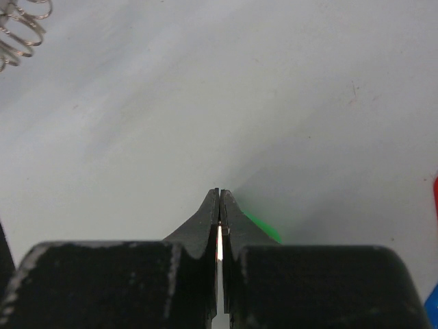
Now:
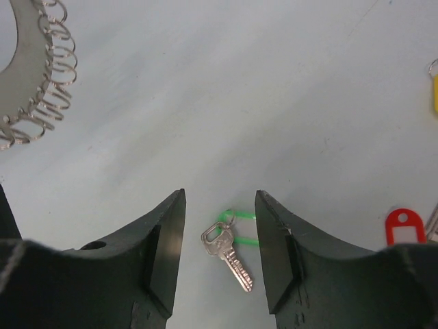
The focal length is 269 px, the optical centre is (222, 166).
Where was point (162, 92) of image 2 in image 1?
[159, 43]
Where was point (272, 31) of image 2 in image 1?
out of view
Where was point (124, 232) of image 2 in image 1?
on the gripper
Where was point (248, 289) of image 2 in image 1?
hidden
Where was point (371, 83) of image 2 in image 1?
[412, 21]
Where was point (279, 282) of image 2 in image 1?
on the gripper
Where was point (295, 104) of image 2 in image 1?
[317, 50]
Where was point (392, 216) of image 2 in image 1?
out of view
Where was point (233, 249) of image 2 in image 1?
hidden
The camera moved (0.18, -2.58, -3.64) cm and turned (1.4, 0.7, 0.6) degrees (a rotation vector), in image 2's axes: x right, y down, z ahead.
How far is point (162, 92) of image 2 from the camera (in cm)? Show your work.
In image 1: (159, 43)
Lens distortion: small
Without the rotation = (159, 43) rotated by (-1.4, -0.7, -0.6) degrees = (155, 51)
Shift in y = 51 − 92 = -41 px
Pixels from centre = 51 − 166 = -115 px
Depth = (focal length × move down − pixels from centre × move ahead) ÷ shift = (269 × (-2.58) − (-115) × (-3.64)) ÷ (-41) = (-694.02 − 418.6) ÷ (-41) = -1112.62 ÷ (-41) = 27.1 cm
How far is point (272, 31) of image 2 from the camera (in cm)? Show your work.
In image 1: out of view, so can't triangulate
Depth by eye ≈ 26.2 cm
